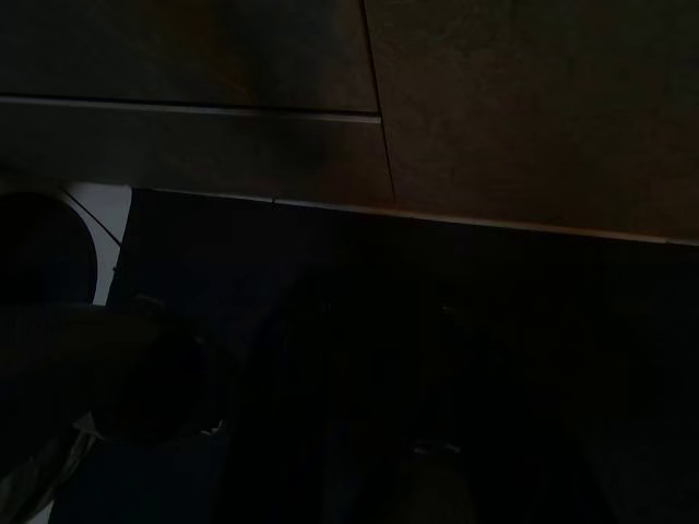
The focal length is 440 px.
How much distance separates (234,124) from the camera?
39.8 cm

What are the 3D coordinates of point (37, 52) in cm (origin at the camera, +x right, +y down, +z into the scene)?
(-22.9, -14.9, 32.6)

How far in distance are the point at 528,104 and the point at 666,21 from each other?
0.299 feet

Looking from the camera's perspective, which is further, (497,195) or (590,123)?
(497,195)

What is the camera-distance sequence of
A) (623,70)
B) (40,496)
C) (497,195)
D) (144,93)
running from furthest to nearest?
(40,496)
(497,195)
(144,93)
(623,70)

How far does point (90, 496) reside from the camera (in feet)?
2.171

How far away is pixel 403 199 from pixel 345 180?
0.080 metres

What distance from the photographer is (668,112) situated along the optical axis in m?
0.279

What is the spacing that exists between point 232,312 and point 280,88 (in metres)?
0.435

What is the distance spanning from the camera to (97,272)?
75.2 cm

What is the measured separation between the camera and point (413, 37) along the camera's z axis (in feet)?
0.814

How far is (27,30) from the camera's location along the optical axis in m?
0.299

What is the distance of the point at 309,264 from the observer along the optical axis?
662mm

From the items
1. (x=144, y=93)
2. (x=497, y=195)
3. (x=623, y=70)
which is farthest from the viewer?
(x=497, y=195)

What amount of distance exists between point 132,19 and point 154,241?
1.684ft

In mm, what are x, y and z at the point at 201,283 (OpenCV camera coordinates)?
(-231, 48, 701)

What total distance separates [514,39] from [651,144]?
160mm

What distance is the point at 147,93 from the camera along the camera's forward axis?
1.188ft

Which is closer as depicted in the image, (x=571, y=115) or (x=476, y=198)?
(x=571, y=115)

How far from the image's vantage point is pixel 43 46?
1.039 ft

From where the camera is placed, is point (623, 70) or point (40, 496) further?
point (40, 496)

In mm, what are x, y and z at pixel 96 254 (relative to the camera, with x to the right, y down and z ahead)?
(-432, 4, 757)

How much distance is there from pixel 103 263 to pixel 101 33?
0.555m
